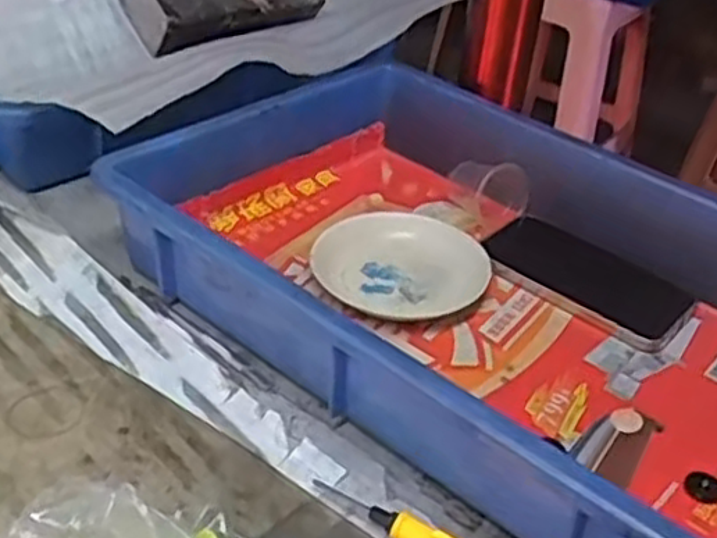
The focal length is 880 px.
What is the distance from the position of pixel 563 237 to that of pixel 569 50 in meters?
1.166

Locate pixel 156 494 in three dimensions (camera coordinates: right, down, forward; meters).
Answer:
(-0.101, 0.113, 0.449)

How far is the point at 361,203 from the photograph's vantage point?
0.667 m

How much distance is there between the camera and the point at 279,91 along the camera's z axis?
0.649 meters

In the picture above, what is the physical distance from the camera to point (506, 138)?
65.9 centimetres

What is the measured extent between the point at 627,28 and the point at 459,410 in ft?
4.388

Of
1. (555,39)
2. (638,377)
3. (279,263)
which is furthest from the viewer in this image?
(555,39)

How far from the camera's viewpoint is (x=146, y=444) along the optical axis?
0.472 m

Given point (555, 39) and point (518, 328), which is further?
point (555, 39)

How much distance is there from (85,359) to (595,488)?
30.3cm

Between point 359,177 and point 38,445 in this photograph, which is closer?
point 38,445

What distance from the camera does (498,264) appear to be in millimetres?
605

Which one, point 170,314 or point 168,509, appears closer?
point 168,509

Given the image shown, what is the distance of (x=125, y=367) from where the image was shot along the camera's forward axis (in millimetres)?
520

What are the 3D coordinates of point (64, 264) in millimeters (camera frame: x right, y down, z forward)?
(-191, -3, 586)

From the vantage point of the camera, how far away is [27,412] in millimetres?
485

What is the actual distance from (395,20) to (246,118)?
199mm

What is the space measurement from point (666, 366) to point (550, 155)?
0.590 feet

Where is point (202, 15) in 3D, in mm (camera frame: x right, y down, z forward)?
(-118, -191, 675)

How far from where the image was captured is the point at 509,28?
2.295 ft

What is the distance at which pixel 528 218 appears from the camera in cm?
64.7

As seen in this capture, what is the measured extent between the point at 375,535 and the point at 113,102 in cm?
31.6

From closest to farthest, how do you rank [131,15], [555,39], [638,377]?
[638,377] → [131,15] → [555,39]
